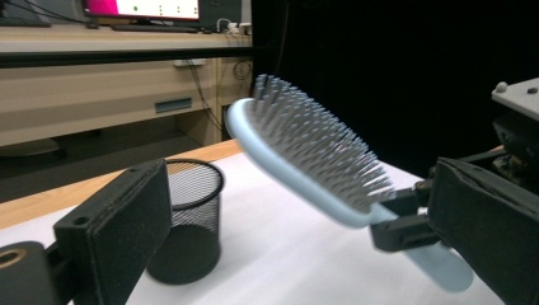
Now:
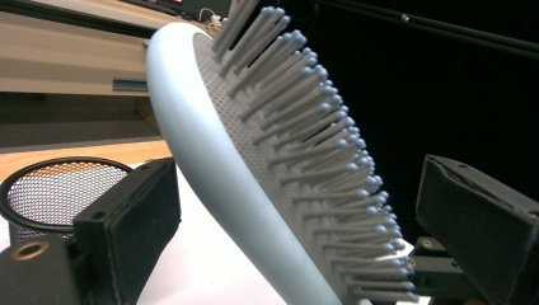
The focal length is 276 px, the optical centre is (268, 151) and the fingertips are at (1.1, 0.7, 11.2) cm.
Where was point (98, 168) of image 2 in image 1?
[194, 166]
